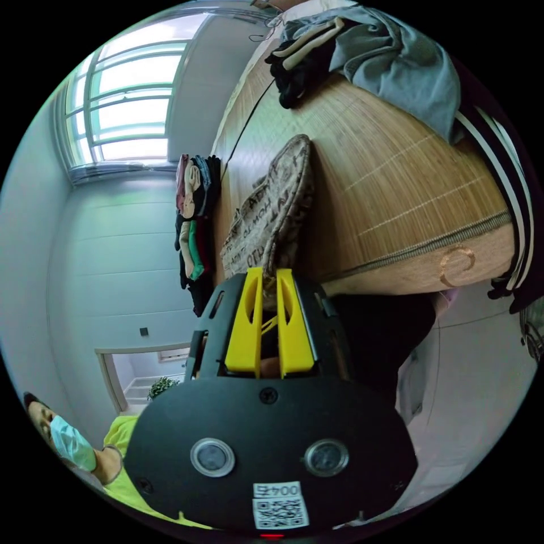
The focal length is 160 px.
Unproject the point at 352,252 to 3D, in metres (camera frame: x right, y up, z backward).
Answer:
(0.123, 0.039, -0.228)

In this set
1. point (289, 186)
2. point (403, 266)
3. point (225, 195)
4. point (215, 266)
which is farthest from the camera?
point (215, 266)

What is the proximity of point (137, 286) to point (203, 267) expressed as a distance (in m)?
1.718

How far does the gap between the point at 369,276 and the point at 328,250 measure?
0.290ft

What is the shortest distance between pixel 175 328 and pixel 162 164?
298.8 centimetres

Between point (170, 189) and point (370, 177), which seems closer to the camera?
point (370, 177)

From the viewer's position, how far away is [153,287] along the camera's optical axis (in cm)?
206.2

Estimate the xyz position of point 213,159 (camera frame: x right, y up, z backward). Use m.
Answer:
(-0.513, 0.992, -1.060)

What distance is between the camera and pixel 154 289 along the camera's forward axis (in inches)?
81.48

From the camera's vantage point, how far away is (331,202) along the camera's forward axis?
10.00 inches

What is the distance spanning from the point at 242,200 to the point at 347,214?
55.6 centimetres

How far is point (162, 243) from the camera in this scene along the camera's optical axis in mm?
2258

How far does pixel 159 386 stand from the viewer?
8.352 feet

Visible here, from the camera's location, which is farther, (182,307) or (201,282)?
(182,307)

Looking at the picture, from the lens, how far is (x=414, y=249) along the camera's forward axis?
0.147 meters

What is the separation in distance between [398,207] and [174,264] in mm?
2804

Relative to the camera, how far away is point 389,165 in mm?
154

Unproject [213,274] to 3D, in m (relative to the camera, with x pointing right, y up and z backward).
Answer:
(-0.550, 0.027, -1.366)

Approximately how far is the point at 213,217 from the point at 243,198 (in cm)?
72.8

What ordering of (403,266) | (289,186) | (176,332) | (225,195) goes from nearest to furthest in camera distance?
(403,266) < (289,186) < (225,195) < (176,332)

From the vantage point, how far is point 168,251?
2286 mm

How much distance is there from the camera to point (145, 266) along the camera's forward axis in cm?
205.6
